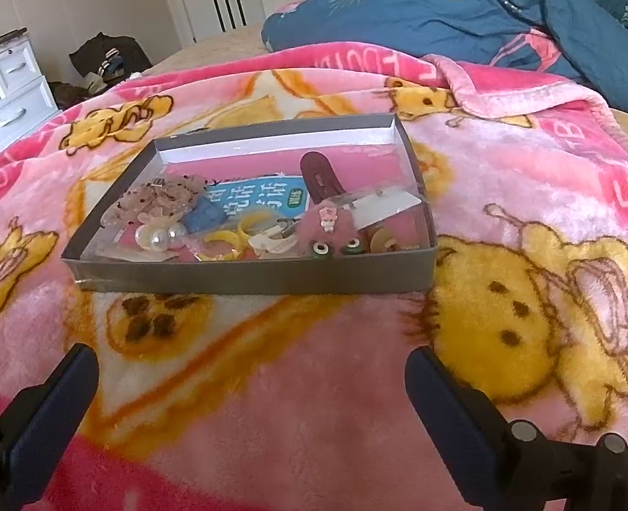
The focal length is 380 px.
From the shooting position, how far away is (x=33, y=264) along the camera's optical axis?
0.34 metres

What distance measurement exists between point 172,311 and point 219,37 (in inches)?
59.18

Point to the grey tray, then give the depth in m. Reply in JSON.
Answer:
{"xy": [255, 274], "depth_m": 0.261}

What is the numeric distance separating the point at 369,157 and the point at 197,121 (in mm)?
313

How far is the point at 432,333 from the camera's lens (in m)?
0.23

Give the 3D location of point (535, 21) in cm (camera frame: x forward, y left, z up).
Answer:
(48.2, -40.5, 38.9)

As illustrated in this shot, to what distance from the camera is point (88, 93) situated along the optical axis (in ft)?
5.03

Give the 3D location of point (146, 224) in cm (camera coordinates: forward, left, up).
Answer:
(30.2, 14.2, 2.6)

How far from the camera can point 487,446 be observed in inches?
2.69

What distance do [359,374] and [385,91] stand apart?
1.360 ft

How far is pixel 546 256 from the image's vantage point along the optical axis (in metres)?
0.26

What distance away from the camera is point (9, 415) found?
6.0 cm

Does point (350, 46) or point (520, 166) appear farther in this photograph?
point (350, 46)

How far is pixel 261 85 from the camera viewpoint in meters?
0.60

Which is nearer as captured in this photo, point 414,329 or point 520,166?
point 414,329

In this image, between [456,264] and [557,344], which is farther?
[456,264]

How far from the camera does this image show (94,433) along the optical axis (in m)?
0.19

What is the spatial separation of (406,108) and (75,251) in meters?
0.44
